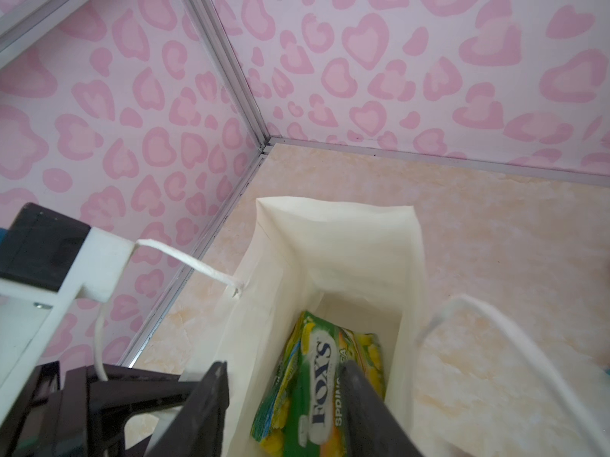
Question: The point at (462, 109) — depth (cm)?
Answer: ~43.4 cm.

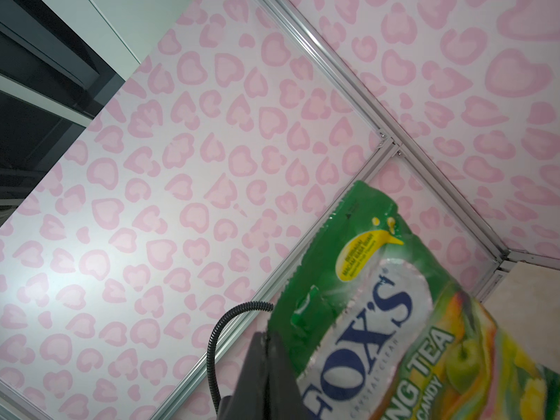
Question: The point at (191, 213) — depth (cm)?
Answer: ~55.8 cm.

